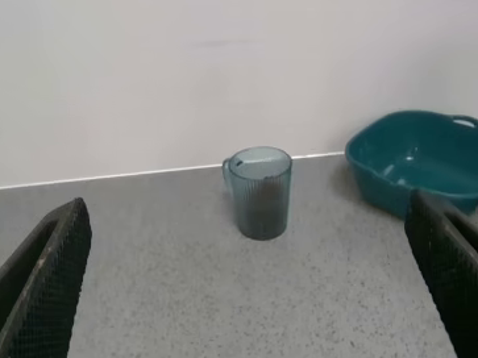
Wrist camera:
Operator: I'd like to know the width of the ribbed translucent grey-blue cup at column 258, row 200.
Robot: Best guess: 7.7 cm.
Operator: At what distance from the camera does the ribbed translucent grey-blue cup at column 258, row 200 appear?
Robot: It's 56.7 cm away.
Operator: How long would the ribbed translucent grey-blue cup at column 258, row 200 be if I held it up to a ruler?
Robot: It's about 12.9 cm long.
